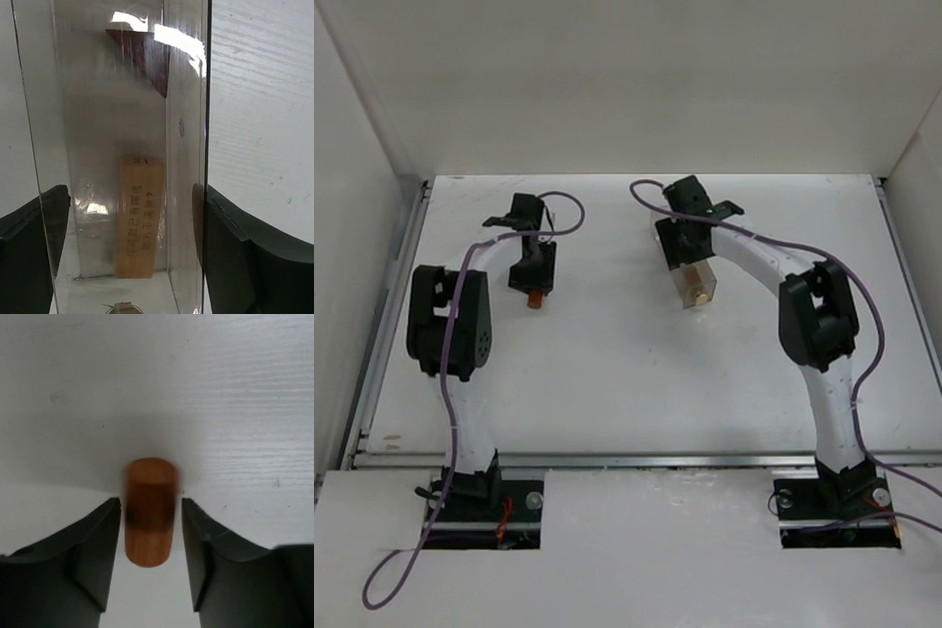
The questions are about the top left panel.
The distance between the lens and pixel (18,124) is 17.5 centimeters.
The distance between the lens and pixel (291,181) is 21.5 centimeters.
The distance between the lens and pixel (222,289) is 10.3 centimeters.
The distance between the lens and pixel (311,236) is 23.3 centimeters.
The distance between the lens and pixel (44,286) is 11.2 centimeters.
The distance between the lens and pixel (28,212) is 10.5 centimeters.
